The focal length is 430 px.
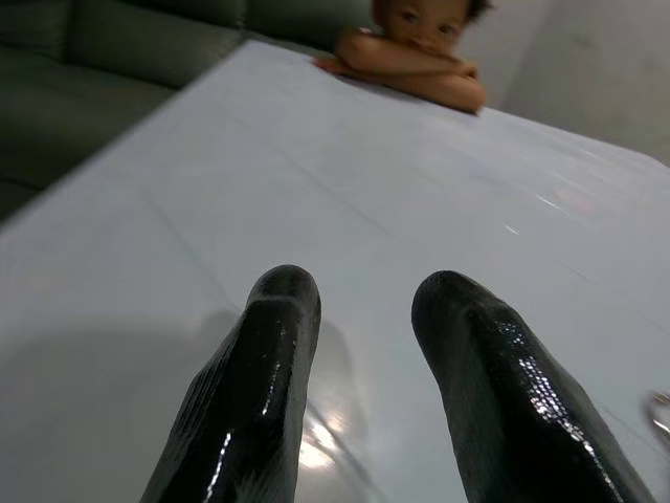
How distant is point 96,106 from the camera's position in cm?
96.6

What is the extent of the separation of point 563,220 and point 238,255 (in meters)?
0.297

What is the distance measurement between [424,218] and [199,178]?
145mm

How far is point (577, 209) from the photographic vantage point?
0.414 m

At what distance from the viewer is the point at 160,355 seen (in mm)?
139

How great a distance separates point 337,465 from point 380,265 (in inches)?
4.53

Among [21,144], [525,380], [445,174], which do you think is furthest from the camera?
[21,144]

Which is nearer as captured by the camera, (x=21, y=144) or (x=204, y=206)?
(x=204, y=206)

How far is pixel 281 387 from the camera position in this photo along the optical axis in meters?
0.061

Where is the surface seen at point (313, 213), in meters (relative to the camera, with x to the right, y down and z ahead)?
(-0.017, -0.021, 0.250)

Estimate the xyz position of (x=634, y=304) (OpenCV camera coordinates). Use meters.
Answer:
(0.185, 0.035, 0.270)

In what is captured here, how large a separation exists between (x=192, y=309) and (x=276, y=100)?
0.327m

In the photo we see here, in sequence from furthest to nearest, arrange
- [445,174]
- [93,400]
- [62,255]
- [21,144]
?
[21,144] → [445,174] → [62,255] → [93,400]

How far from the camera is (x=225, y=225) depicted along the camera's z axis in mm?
213

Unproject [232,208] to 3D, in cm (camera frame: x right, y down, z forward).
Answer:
(-5.9, -2.2, 23.0)

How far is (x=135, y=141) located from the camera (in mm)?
263

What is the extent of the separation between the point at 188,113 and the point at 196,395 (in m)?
0.312

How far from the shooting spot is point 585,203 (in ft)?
1.428

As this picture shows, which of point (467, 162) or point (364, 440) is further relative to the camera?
point (467, 162)

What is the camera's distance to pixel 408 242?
253 mm

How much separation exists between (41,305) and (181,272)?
49 millimetres

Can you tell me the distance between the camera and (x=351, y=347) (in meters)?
0.165

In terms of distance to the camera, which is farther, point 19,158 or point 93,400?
point 19,158
